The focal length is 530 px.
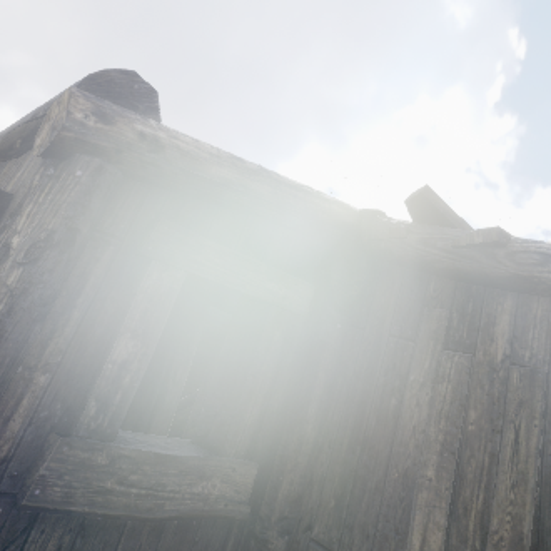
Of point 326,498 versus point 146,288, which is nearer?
point 146,288

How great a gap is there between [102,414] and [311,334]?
5.31ft

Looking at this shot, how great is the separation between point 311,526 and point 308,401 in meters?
0.77

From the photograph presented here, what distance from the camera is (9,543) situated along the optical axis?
2735mm

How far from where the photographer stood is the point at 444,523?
2925mm

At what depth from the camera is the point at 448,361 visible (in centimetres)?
332

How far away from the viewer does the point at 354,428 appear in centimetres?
366

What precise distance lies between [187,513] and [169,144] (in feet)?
6.90

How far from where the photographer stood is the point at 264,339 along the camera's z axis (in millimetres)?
3671

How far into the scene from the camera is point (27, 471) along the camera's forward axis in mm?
2788

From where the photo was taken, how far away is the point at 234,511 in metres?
3.44

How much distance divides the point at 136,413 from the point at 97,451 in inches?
99.3

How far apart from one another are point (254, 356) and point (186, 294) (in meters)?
2.24

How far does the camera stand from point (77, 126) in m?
2.82

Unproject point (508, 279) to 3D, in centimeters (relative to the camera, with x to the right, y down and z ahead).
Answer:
(145, 2, 321)

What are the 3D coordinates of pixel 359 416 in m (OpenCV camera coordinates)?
(0.58, 0.93, 3.67)

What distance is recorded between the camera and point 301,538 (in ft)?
11.8

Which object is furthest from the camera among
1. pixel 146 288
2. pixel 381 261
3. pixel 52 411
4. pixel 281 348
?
pixel 381 261

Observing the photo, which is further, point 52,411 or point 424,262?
point 424,262

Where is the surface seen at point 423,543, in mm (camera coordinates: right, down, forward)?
(800, 1404, 2966)

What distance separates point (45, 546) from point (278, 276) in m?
1.90

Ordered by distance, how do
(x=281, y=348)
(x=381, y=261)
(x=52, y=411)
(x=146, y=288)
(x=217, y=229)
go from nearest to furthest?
(x=52, y=411) → (x=146, y=288) → (x=217, y=229) → (x=281, y=348) → (x=381, y=261)

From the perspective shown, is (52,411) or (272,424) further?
(272,424)
